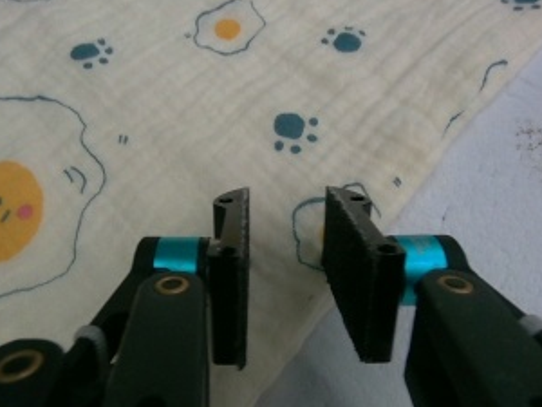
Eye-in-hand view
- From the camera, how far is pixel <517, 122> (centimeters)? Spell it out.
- fourteen centimetres
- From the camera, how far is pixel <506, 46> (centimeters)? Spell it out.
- fifteen centimetres
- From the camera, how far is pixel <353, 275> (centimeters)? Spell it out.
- eight centimetres
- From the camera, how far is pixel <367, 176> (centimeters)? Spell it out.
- thirteen centimetres
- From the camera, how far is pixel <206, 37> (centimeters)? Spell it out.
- fifteen centimetres
